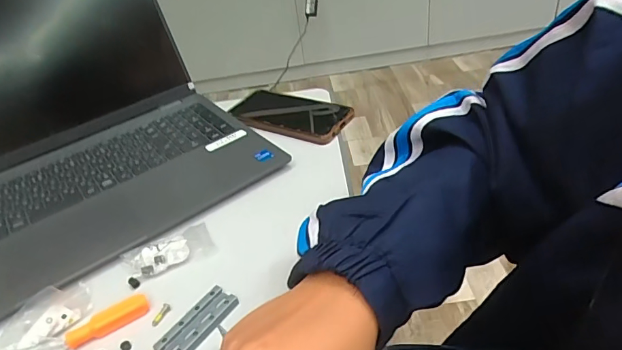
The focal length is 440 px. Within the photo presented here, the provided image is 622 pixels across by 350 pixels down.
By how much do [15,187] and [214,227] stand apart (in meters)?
0.254

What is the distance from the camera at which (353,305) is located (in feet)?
0.799

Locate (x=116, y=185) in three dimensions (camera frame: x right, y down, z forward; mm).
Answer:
(-210, 11, 472)

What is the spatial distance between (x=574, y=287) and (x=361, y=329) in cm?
12.9

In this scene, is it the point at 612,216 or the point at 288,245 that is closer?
the point at 612,216

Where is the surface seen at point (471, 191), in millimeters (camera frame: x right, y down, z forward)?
(113, 12, 309)

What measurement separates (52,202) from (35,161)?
97 millimetres

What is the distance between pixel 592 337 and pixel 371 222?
0.462 ft

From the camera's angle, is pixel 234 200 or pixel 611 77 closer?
pixel 611 77

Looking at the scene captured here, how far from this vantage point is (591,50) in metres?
0.248

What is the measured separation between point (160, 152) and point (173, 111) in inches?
3.69

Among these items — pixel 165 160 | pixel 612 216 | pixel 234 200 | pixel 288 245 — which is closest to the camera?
pixel 612 216

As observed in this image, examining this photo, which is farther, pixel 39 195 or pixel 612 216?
pixel 39 195

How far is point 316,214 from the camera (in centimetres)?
31.6

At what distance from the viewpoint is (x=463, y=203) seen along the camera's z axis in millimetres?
305

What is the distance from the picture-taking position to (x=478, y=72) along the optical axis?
169.4 cm

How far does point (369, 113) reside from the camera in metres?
1.702

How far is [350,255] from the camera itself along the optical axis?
257mm

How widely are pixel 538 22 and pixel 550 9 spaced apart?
0.260 feet

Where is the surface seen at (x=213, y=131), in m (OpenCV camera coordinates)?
(-0.119, -0.054, 0.537)

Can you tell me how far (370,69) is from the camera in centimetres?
201.7

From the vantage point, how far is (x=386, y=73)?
198.4 cm

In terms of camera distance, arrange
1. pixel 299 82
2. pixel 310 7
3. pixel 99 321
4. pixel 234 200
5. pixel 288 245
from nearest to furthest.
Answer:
1. pixel 99 321
2. pixel 288 245
3. pixel 234 200
4. pixel 310 7
5. pixel 299 82
